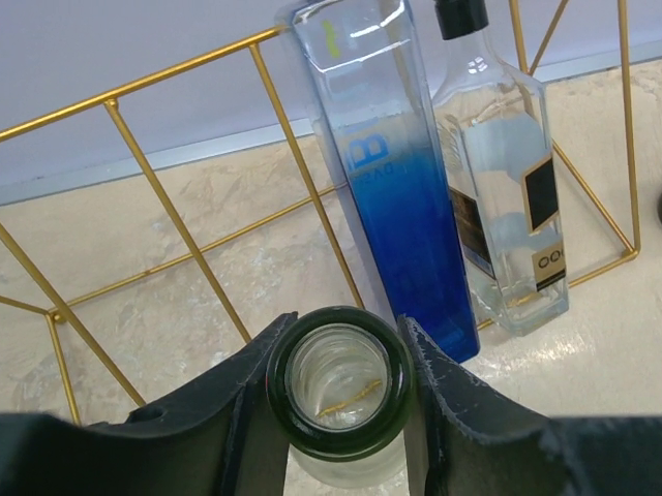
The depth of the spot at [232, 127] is 49.7 centimetres.
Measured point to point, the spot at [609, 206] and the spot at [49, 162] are 57.6 centimetres apart.
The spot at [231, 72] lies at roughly 44.3 centimetres from the camera.
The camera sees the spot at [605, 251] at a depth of 40.3 centimetres.
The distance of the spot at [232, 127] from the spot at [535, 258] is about 34.4 centimetres.
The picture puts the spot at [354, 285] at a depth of 41.1 centimetres.
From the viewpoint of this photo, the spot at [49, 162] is 48.8 centimetres away.
